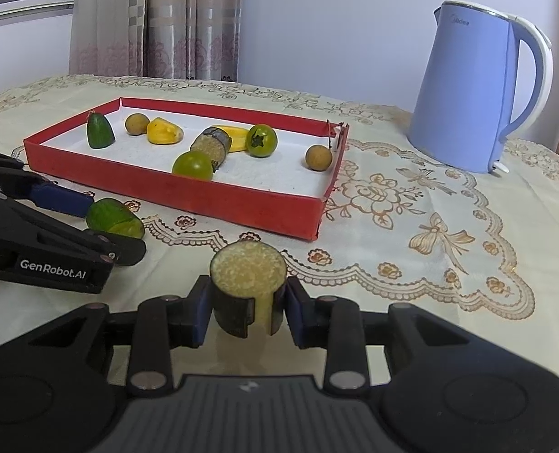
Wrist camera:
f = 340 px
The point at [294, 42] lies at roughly 118 centimeters from the camera.
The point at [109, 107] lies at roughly 41 centimeters from the camera.
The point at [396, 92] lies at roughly 107 centimeters from the camera.
